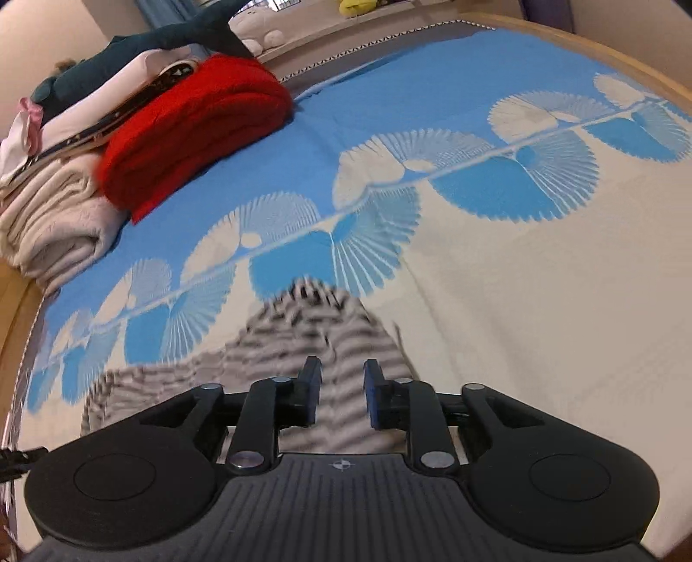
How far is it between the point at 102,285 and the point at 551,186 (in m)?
0.978

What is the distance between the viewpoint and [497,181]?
37.7 cm

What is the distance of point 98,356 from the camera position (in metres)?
0.509

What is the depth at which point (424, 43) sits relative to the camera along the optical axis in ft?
2.736

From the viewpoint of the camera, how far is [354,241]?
1.352 ft

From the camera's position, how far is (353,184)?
0.485 metres

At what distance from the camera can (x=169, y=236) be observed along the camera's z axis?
652mm

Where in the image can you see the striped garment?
(312, 333)

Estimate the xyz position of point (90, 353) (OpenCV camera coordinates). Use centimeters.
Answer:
(-54.1, 13.4, 52.9)

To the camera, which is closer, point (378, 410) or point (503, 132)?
point (378, 410)

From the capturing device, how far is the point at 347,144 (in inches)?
22.43

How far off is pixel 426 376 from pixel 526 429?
0.722ft

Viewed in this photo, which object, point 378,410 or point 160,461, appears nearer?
point 160,461

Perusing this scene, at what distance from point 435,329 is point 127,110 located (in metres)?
0.970

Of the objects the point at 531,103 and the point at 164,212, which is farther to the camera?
the point at 164,212

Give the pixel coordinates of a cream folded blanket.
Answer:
(56,225)

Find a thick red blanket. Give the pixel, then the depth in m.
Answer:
[190, 130], 0.682 m

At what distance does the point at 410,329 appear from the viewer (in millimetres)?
308

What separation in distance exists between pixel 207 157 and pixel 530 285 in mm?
820

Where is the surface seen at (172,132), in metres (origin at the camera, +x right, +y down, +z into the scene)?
(-0.431, -0.398, 0.665)
